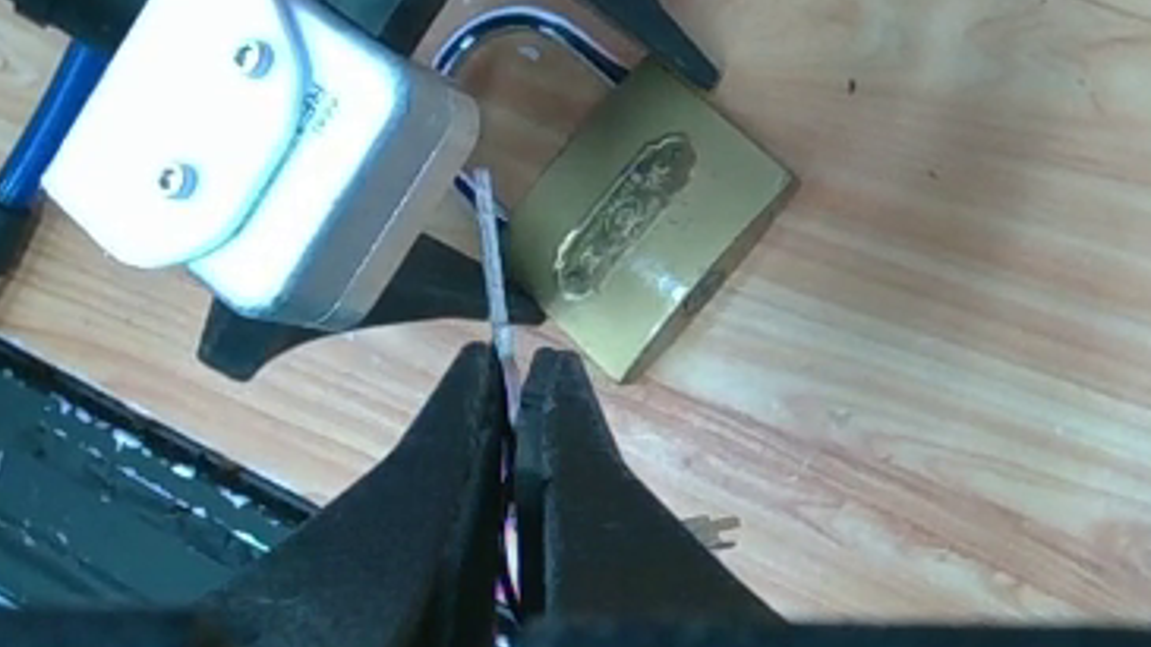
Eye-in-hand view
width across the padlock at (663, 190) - 6.6 cm
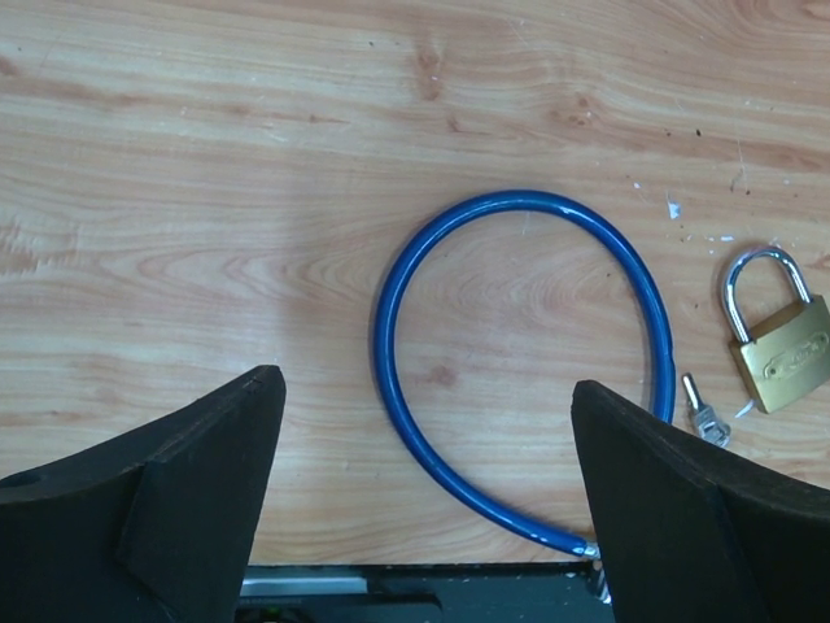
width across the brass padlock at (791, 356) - 6.3 cm
